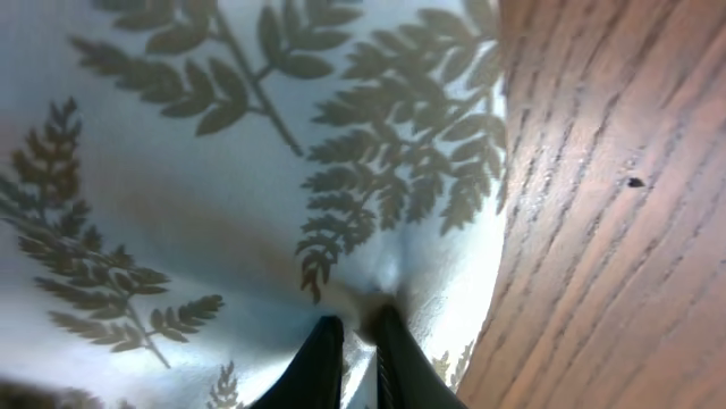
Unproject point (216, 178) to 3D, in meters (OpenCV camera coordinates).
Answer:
(-0.029, -0.005, 0.074)

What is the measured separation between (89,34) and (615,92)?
0.09 meters

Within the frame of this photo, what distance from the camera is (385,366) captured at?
0.07m

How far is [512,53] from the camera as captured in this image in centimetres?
6.3

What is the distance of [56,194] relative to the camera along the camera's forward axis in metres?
0.07

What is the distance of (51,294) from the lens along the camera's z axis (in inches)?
3.43

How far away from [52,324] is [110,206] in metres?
0.04

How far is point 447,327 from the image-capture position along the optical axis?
93 mm

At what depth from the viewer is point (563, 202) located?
7.6 cm

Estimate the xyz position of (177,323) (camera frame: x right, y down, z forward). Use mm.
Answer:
(-46, 31, 93)

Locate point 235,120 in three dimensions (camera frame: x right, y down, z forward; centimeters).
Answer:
(-2.3, -1.5, 6.9)

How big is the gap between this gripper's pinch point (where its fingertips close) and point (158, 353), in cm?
5.6

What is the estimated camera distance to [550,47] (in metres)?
0.06

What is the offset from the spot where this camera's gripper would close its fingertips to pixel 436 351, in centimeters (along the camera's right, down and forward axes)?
(2.0, 0.4, 0.2)

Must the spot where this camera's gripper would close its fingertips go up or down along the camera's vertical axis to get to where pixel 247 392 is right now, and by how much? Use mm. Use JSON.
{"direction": "down", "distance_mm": 21}

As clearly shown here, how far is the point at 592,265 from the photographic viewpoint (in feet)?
0.27

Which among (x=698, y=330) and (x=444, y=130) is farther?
(x=698, y=330)

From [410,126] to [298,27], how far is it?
0.084 ft

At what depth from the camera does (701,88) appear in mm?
64

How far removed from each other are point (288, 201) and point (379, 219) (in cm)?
1.9

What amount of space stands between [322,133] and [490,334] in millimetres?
68

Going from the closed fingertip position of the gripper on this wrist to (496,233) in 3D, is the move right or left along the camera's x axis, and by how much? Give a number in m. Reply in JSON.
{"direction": "right", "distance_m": 0.030}

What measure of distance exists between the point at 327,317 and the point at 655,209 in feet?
0.24

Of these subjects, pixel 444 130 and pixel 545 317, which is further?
pixel 545 317
